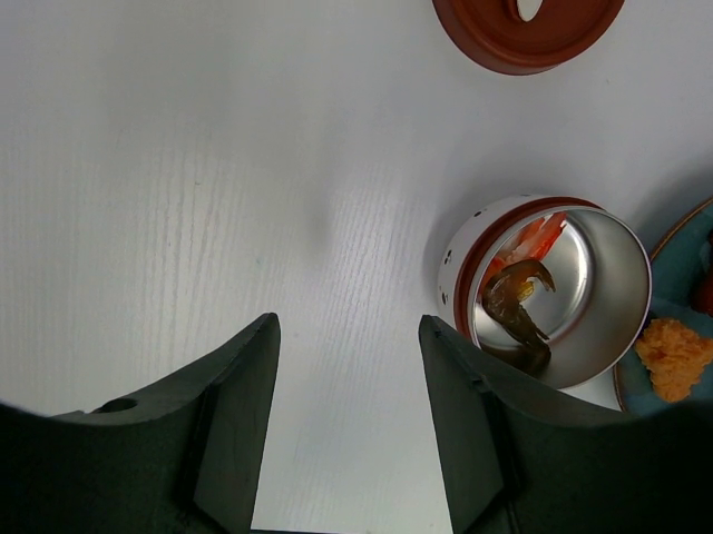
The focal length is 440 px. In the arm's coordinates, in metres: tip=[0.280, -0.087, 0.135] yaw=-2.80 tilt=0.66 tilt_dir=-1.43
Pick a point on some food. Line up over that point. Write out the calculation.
Food: at (672, 350)
Spot straight below the gripper: (322, 257)
Offset right in the image ≈ 0.221 m
Offset up in the image ≈ -0.056 m
Image right, in the arm's axes = (cos(yaw), sin(yaw)) = (cos(-2.80), sin(-2.80)) = (-0.942, -0.335)
Image up, in the arm's axes = (-sin(yaw), cos(yaw)) = (0.335, -0.942)
Move = offset right × image right + offset up × image up = 0.221 × (-0.942, -0.335) + (-0.056) × (0.335, -0.942) = (-0.227, -0.021) m
New position = tip + move = (0.280, -0.087) + (-0.227, -0.021) = (0.053, -0.108) m
Length of the move = √((-0.227)² + (-0.021)²) = 0.228 m
Lined up before moving (within 0.02 m)? 0.228 ≥ 0.02, so no
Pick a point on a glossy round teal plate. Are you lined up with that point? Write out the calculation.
Glossy round teal plate: at (682, 256)
Spot straight below the gripper: (322, 257)
Offset right in the image ≈ 0.243 m
Offset up in the image ≈ 0.001 m
Image right, in the arm's axes = (cos(yaw), sin(yaw)) = (cos(-2.80), sin(-2.80)) = (-0.942, -0.335)
Image up, in the arm's axes = (-sin(yaw), cos(yaw)) = (0.335, -0.942)
Move = offset right × image right + offset up × image up = 0.243 × (-0.942, -0.335) + 0.001 × (0.335, -0.942) = (-0.229, -0.082) m
New position = tip + move = (0.280, -0.087) + (-0.229, -0.082) = (0.051, -0.169) m
Length of the move = √((-0.229)² + (-0.082)²) = 0.243 m
Lined up (within 0.02 m)? 0.243 ≥ 0.02, so no
